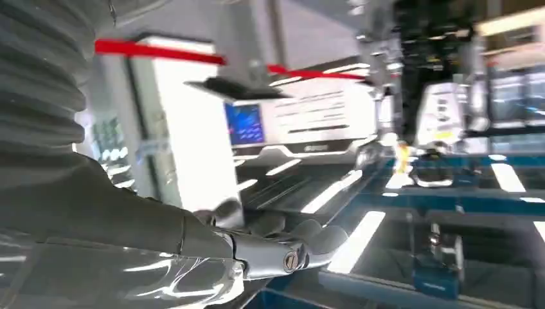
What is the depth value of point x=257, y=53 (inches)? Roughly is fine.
Looks like 51 in.
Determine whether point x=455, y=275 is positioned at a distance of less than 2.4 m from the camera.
yes
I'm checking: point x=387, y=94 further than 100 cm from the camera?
yes
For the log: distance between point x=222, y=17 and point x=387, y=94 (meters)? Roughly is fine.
approx 1.09 m
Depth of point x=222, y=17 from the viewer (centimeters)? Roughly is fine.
Somewhere near 121 cm.
